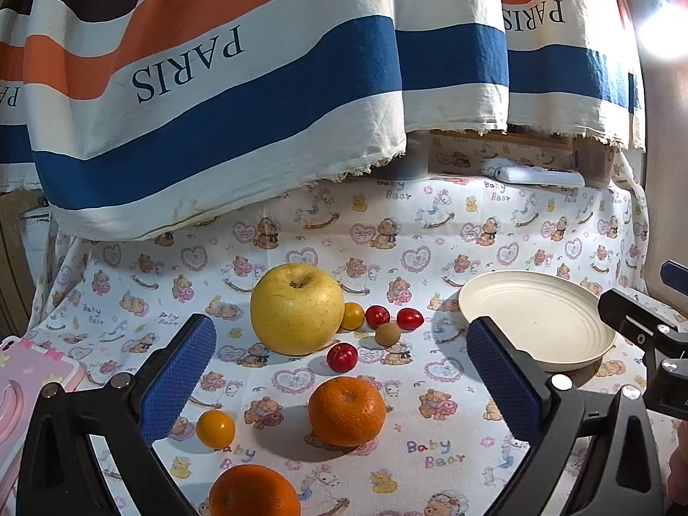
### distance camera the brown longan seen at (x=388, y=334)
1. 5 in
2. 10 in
2.

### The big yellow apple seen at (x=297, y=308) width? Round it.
3 in

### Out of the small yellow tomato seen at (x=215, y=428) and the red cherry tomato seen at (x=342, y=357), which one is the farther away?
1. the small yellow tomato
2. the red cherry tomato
2.

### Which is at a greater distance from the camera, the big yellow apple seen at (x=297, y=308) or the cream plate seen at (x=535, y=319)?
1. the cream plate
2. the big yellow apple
1.

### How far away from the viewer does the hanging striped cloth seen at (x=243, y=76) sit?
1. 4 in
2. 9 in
2.

